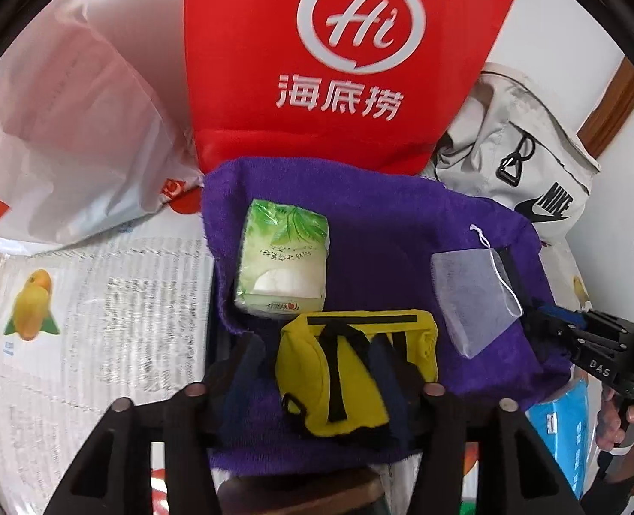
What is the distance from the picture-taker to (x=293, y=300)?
0.15 metres

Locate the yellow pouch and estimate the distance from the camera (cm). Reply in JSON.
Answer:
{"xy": [355, 371], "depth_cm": 14.2}

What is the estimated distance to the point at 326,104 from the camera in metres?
0.17

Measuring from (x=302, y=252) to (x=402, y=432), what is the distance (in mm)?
122

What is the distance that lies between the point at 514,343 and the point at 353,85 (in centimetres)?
26.1

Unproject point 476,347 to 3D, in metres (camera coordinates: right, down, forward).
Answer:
(0.129, 0.071, 0.175)

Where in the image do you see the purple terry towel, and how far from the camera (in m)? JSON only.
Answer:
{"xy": [387, 240], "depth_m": 0.213}

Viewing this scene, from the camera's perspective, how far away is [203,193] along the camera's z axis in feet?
0.55

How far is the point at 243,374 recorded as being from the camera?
0.286ft

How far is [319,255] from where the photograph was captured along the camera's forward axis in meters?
0.17

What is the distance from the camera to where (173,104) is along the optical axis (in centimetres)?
16.5

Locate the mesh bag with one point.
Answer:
[473,300]

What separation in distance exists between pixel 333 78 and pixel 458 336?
0.690 ft

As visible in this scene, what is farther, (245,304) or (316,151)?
(316,151)

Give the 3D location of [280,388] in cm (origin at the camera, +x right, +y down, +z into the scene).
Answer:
(-2.1, 7.4, 13.5)

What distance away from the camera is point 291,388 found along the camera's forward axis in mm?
128

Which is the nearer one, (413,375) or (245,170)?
(413,375)

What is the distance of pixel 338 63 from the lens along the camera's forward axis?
0.14 m

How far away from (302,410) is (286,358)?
3.0cm

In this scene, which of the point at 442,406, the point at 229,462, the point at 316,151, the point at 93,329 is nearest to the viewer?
the point at 442,406
